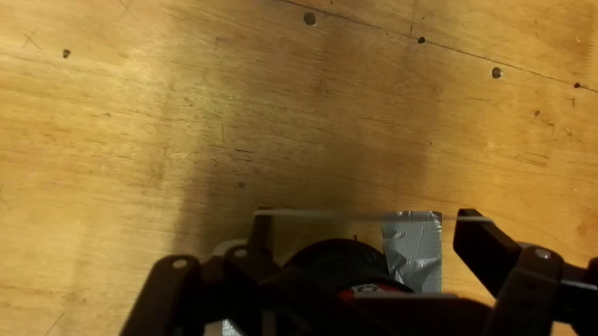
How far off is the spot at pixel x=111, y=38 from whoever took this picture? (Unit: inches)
The depth is 9 in.
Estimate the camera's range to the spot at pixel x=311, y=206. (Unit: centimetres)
It's 25 cm away.
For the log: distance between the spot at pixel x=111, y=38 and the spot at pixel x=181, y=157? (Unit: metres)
It's about 0.09 m.
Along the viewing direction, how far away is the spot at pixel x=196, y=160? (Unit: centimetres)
Depth: 24 cm.
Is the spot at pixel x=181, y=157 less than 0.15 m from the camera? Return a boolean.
false
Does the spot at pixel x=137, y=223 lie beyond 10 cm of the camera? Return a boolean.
true
